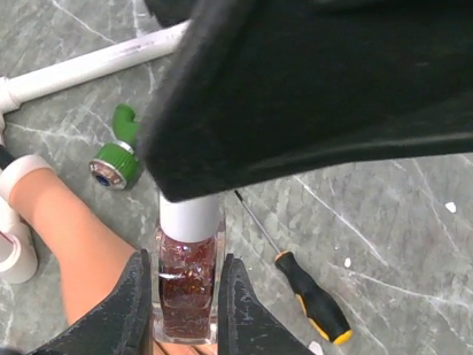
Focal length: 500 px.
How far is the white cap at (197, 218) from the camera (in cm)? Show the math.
Actual size: about 1.6 cm
Edge pixels: (160, 218), (221, 218)
Size in the image = 221 - 160 = 61 px
Distance = focal length * actual size / size in the image = 500 * 1.6 / 61 = 13.1 cm
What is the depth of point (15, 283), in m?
0.417
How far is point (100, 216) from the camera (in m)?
0.455
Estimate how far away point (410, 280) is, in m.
0.409
